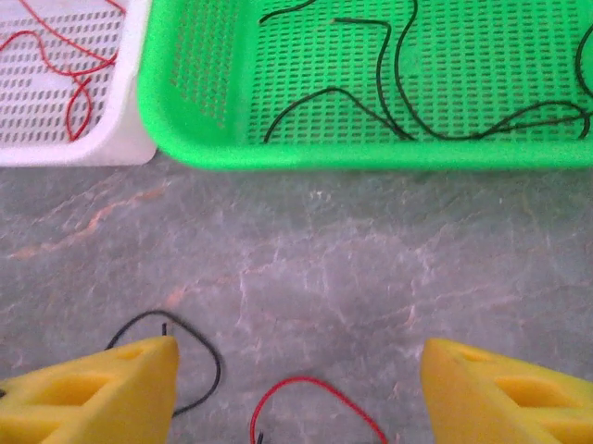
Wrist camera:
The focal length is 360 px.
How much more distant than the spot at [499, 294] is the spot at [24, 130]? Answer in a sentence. That's about 10.7 cm.
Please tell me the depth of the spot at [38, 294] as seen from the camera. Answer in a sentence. It's about 33.4 cm away.
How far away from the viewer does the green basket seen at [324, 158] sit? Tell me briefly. Estimated at 21.0 cm.
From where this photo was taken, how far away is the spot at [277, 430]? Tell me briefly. Around 27.1 cm.
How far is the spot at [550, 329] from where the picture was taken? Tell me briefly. Roughly 25.5 cm.
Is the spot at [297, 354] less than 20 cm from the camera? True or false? false
